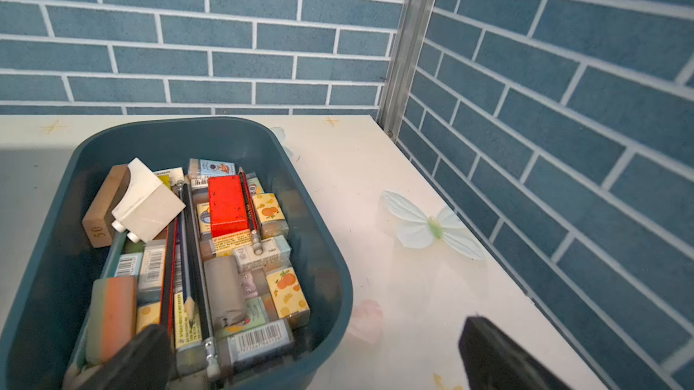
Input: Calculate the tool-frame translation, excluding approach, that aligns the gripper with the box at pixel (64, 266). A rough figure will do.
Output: 15 cm left, then 5 cm down.
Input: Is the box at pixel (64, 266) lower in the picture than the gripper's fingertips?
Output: No.
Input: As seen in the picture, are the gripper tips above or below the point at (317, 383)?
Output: Above.
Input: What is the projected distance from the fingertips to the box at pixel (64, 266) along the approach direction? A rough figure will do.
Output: Approximately 8 cm.
